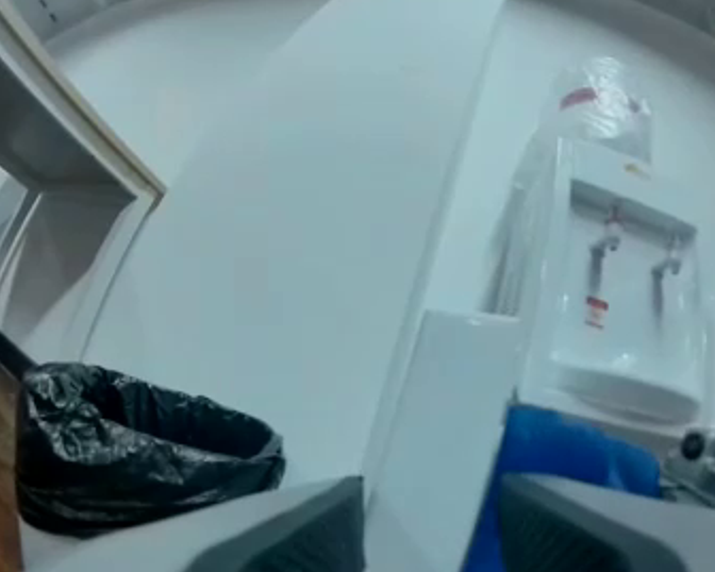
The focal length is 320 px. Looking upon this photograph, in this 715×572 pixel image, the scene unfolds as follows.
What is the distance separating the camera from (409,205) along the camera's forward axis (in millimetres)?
490

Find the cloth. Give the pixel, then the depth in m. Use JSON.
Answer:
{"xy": [579, 449], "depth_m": 0.108}

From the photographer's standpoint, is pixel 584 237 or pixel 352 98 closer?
pixel 584 237

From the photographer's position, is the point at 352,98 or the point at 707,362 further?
the point at 352,98

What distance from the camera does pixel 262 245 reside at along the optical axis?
19.72 inches

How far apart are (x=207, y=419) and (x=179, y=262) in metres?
0.274

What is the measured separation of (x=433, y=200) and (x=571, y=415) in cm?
36.2

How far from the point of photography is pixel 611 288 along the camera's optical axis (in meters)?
0.367

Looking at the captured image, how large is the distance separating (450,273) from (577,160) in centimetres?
34.6

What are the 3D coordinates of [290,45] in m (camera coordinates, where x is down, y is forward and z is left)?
(-0.611, 0.738, 0.187)

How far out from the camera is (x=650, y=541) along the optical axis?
3.2 centimetres

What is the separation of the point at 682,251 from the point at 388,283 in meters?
0.480

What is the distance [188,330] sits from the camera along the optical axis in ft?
1.513

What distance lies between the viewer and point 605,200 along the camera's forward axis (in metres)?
0.401

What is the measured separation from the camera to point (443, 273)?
0.688 meters

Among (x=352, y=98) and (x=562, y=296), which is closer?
(x=562, y=296)

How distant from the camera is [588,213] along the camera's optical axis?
41.5cm

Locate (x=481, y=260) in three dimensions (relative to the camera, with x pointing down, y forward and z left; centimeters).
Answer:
(-6.1, 68.6, -27.7)
